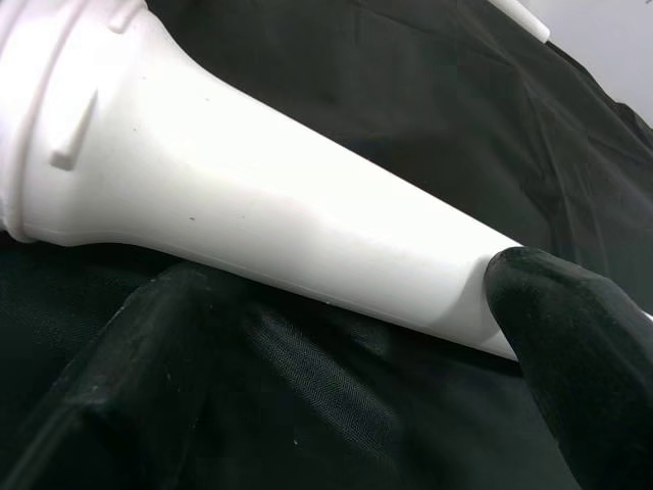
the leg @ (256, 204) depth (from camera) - 0.080 m
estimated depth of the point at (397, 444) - 0.104 m
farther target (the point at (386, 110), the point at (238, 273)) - the point at (386, 110)
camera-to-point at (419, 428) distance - 0.108 m
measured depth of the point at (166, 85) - 0.072 m
